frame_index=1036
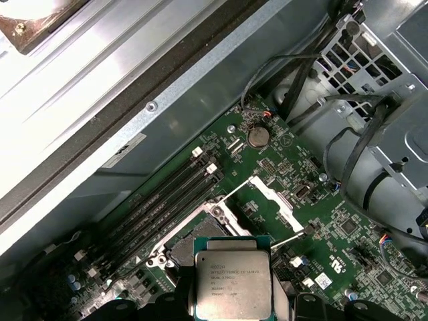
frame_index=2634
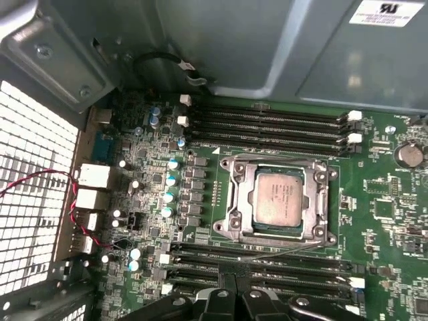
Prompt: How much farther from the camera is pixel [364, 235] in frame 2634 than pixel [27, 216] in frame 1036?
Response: 10.6 centimeters

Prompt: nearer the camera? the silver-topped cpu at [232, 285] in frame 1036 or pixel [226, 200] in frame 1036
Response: The silver-topped cpu at [232, 285] in frame 1036

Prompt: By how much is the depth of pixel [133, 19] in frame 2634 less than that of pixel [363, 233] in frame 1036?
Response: 8.8 centimeters

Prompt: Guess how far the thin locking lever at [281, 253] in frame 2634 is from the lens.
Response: 21.7 centimeters

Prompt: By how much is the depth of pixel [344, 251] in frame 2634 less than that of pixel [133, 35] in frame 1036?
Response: 7.2 centimeters

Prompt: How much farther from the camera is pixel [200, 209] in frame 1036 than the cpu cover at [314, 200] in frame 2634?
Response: 3.8 centimeters

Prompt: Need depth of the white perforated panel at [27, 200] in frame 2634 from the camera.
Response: 15.9 centimeters

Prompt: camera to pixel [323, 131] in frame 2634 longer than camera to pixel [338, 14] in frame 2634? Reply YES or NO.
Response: YES

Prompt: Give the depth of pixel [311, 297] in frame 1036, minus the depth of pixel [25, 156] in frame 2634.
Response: -4.6 centimeters

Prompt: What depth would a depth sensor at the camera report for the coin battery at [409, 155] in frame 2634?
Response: 22.7 centimeters

